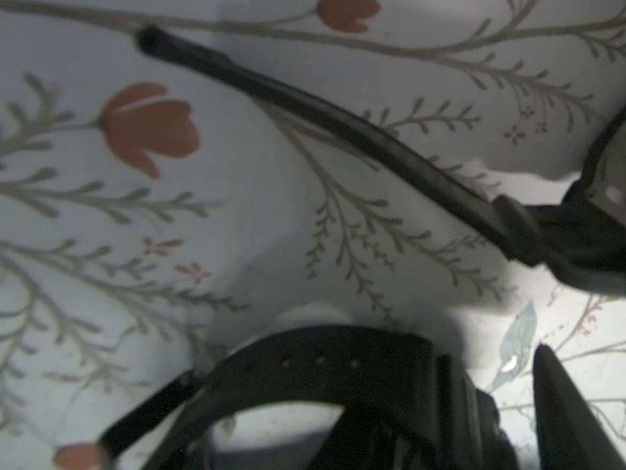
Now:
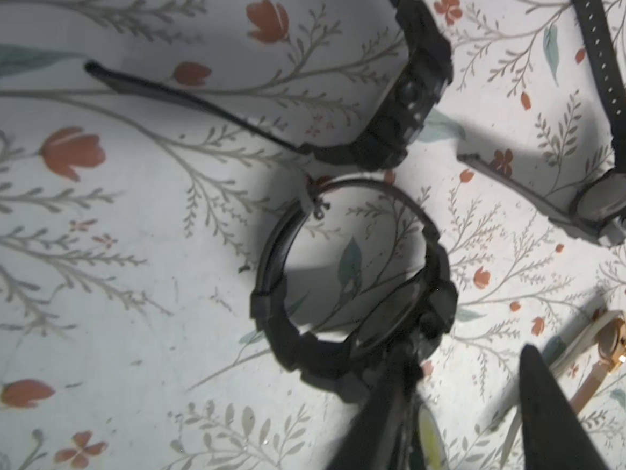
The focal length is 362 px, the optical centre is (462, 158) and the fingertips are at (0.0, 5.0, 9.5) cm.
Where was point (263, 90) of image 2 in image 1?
[455, 53]
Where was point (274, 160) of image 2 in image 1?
[448, 175]
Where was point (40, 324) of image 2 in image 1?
[102, 377]
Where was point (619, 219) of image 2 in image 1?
out of view
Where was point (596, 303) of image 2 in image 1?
out of view
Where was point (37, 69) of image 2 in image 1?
out of view
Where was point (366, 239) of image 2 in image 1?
[548, 305]
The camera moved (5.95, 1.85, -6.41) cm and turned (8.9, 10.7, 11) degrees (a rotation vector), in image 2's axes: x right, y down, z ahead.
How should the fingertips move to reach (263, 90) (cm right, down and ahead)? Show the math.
Match in image 1: (455, 53)
Lens distortion: small
Without the rotation = (455, 53) rotated by (-8.9, -10.7, -11) degrees = (373, 119)
Disparity in x = 373 - 263 = 110 px
Pixels from centre = 373 - 462 = -89 px
Depth = (focal length * move right - pixels from centre * move ahead) / disparity = (362 * 5.95 - (-89) * (-6.41)) / 110 = (2153.9 - 570.49) / 110 = 1583.41 / 110 = 14.4 cm
Right of the camera = (x - centre x) * depth / focal length = (263 - 462) * 14.4 / 362 = -7.9 cm
Down from the camera = (y - centre y) * depth / focal length = (90 - 158) * 14.4 / 362 = -2.7 cm
From the fingertips = (right, down, depth) - fingertips = (-7.9, -2.7, 14.4) - (0.0, 5.0, 9.5) = (-7.9, -7.7, 4.9) cm
Between the fingers? no
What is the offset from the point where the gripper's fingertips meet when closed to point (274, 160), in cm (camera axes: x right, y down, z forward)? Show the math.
Match in image 1: (448, 175)
Lens distortion: small
Without the rotation = (448, 175) rotated by (-8.9, -10.7, -11) degrees = (388, 242)
Disparity in x = 388 - 274 = 114 px
Pixels from centre = 388 - 462 = -74 px
Depth = (focal length * move right - pixels from centre * move ahead) / disparity = (362 * 5.95 - (-74) * (-6.41)) / 114 = (2153.9 - 474.34) / 114 = 1679.56 / 114 = 14.7 cm
Right of the camera = (x - centre x) * depth / focal length = (274 - 462) * 14.7 / 362 = -7.6 cm
Down from the camera = (y - centre y) * depth / focal length = (160 - 158) * 14.7 / 362 = 0.1 cm
From the fingertips = (right, down, depth) - fingertips = (-7.6, 0.1, 14.7) - (0.0, 5.0, 9.5) = (-7.6, -4.9, 5.2) cm
Between the fingers? no
